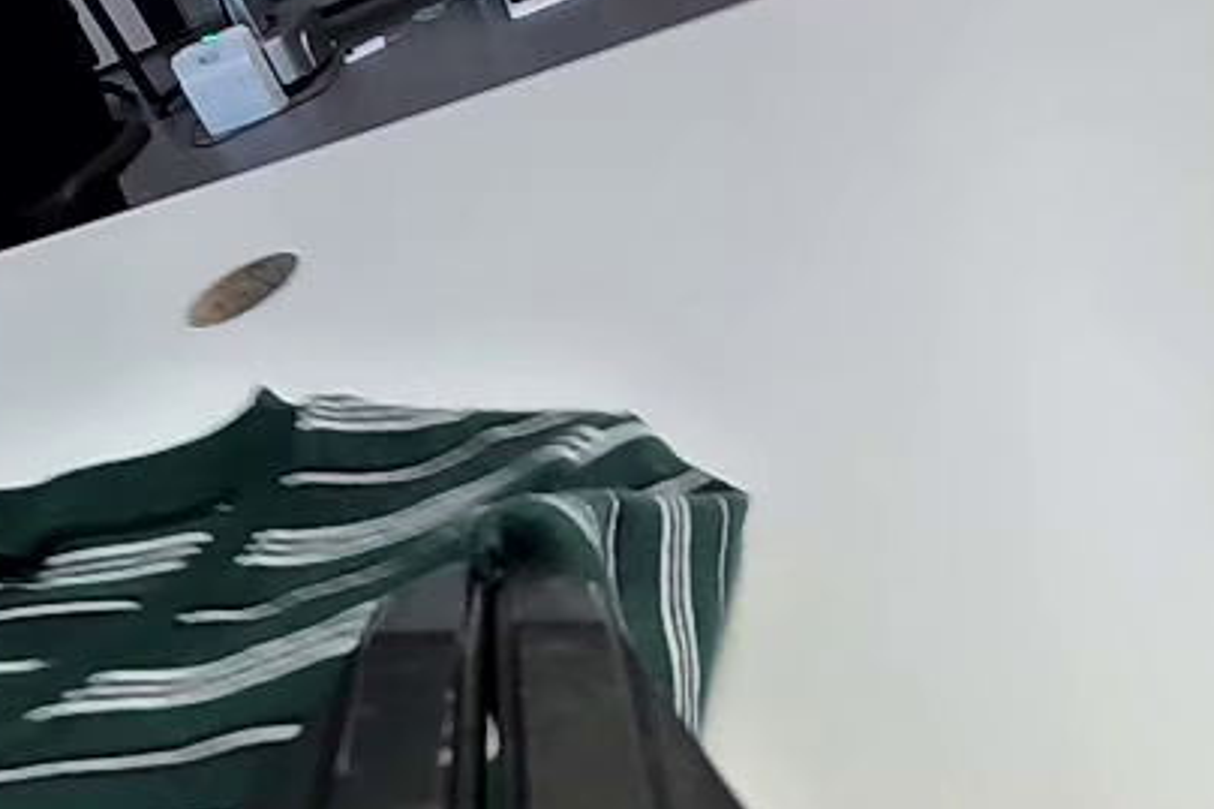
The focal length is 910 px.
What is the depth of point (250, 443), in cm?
25.2
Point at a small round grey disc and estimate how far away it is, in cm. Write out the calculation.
Position in the image: (247, 287)
Endpoints: (190, 316), (295, 264)
Size in the image = √((295 - 190)² + (316 - 264)²) = 117 px
True size ≈ 4.8 cm
Distance from the camera = focal length × true size / size in the image = 910 × 4.8 / 117 = 37.3 cm
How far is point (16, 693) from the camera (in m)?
0.21
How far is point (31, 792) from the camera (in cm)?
18.2
